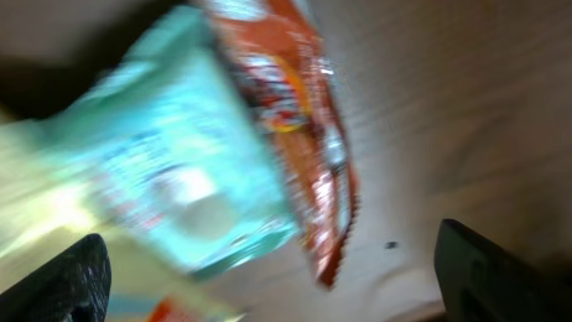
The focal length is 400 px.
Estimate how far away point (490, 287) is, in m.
0.086
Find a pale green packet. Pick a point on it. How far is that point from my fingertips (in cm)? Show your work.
Where the fingertips would meet: pixel (261, 264), depth ~ 9.5 cm
Pale green packet: pixel (157, 133), depth ~ 13.7 cm
Forward = object depth - fingertip depth = 13.7 - 9.5 = 4.2 cm
Right of the fingertips ~ -3.5 cm
Down from the fingertips ~ -2.9 cm
Straight-line distance = sqrt(forward**2 + right**2 + down**2) = sqrt(4.2**2 + (-3.5)**2 + (-2.9)**2) = 6.2 cm
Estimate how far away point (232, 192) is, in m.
0.162
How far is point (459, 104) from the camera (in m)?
0.191
